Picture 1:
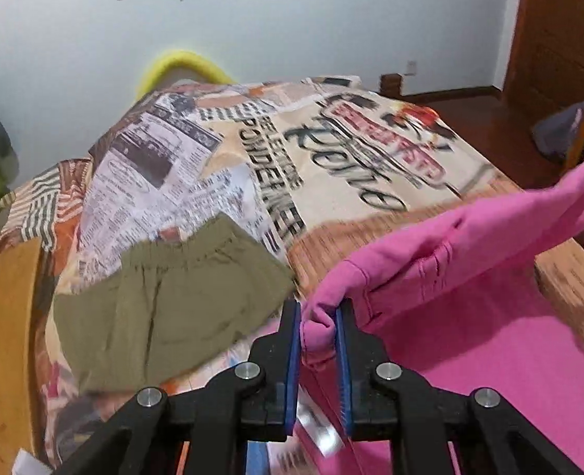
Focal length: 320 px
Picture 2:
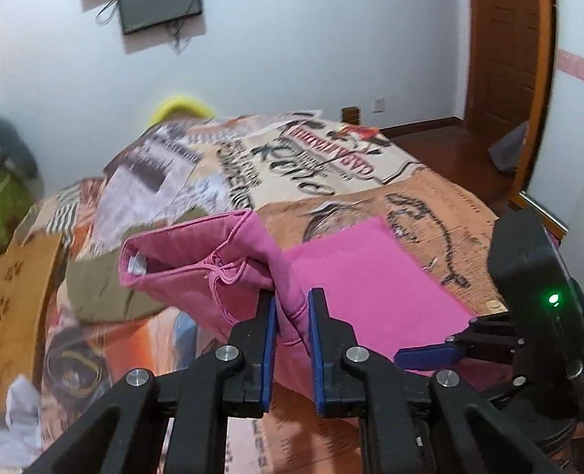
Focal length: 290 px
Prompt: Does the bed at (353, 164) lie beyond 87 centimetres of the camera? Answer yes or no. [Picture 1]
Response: No

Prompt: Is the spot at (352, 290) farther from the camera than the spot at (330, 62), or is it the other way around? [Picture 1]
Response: The spot at (330, 62)

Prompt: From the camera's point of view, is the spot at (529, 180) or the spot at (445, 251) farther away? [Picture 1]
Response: The spot at (529, 180)

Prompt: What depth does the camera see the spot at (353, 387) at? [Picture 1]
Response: ~7.5 centimetres

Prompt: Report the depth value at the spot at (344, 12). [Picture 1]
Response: ~123.7 centimetres

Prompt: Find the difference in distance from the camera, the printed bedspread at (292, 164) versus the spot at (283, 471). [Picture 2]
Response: ~45.2 centimetres

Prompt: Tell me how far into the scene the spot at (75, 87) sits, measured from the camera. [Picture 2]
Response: ~101.0 centimetres

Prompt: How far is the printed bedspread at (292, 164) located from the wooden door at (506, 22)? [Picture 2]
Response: ~207.9 centimetres

